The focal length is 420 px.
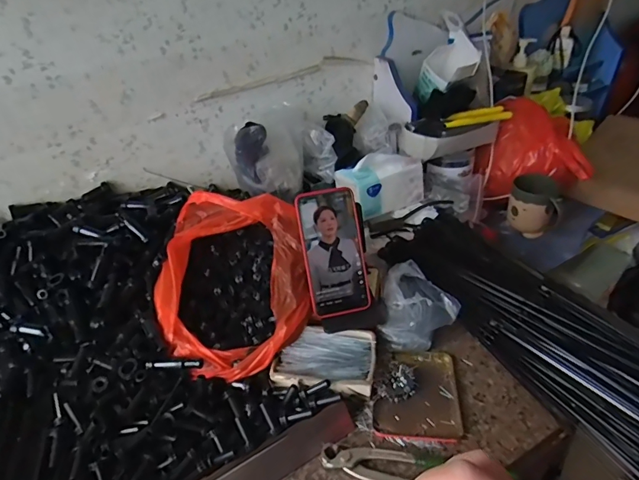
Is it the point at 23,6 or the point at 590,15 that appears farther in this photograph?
the point at 590,15

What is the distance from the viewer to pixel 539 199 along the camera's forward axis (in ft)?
2.609

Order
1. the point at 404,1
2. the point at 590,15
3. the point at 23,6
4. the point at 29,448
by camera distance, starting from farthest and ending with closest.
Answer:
1. the point at 590,15
2. the point at 404,1
3. the point at 23,6
4. the point at 29,448

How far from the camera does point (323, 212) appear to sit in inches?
21.63

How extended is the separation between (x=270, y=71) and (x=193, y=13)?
0.163 metres

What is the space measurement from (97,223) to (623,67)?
4.200ft

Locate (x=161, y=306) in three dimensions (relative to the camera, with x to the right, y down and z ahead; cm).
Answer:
(-21.0, 8.8, 56.1)

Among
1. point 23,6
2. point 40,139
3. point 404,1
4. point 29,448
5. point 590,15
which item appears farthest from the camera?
point 590,15

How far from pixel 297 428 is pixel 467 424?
7.70 inches

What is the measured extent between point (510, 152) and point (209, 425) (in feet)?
2.443

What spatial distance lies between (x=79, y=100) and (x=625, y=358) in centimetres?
82.3

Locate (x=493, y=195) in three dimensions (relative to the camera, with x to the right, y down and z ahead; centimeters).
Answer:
(36.8, -9.4, 89.7)

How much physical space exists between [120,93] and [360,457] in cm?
64.4

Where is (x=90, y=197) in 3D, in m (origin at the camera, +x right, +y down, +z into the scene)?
(-0.391, -0.072, 0.723)

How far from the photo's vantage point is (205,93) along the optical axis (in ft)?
2.467

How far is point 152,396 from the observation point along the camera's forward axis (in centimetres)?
50.3

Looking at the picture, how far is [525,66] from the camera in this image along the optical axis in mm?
1028

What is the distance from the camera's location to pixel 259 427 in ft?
1.594

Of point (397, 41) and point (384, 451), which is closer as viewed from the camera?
point (384, 451)

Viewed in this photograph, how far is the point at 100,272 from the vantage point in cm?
60.5

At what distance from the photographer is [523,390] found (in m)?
0.515

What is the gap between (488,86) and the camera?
877 mm

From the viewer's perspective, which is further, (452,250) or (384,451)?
(452,250)
